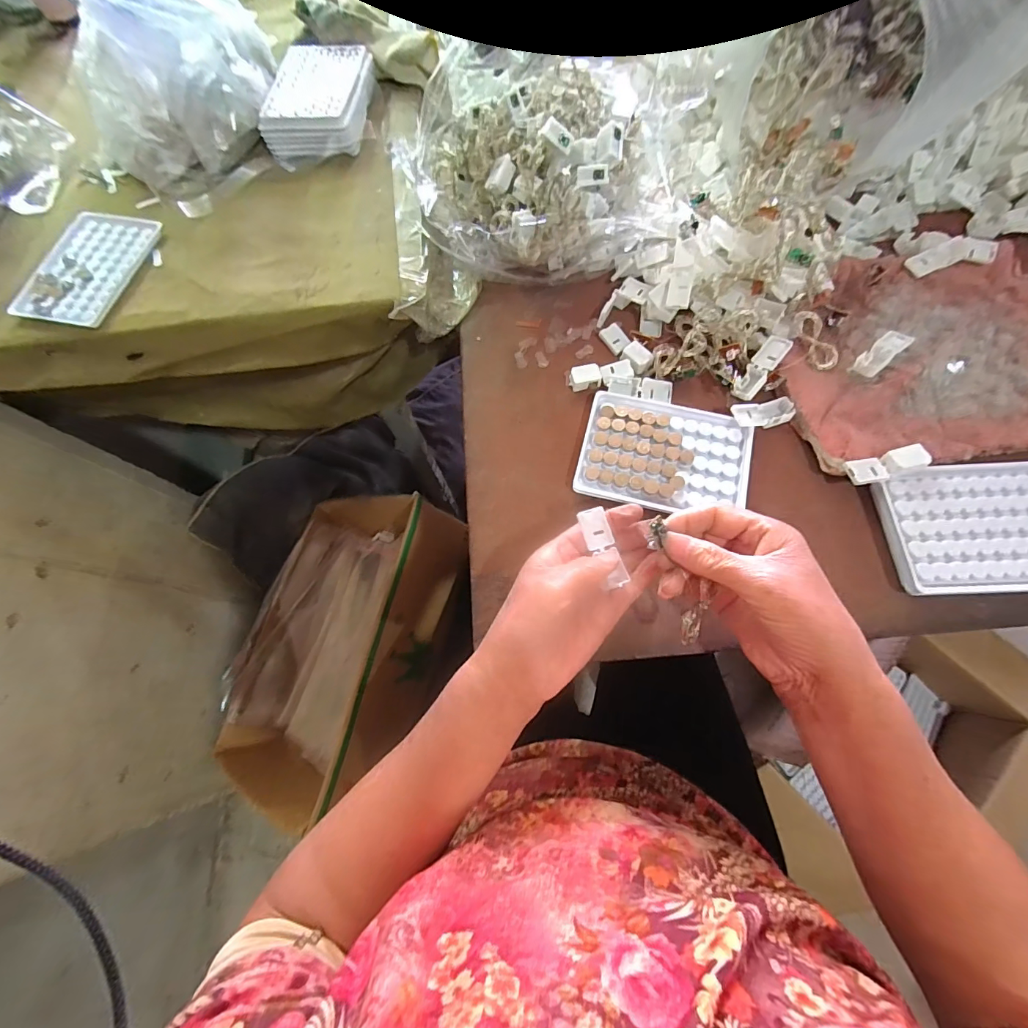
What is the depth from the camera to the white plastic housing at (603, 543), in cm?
29.5
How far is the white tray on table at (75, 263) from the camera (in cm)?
41.2
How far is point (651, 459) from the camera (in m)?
0.34
